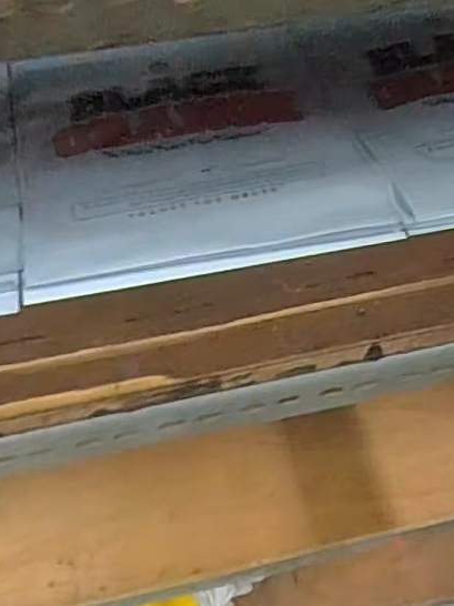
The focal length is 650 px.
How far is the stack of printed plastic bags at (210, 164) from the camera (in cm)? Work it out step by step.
Opposite edges: (21, 273), (402, 209)
Real size: about 30.0 cm
Apparent size = sqrt((402 - 21)^2 + (273 - 209)^2) = 386 px
Distance = focal length * real size / apparent size = 650 * 30.0 / 386 = 50.5 cm
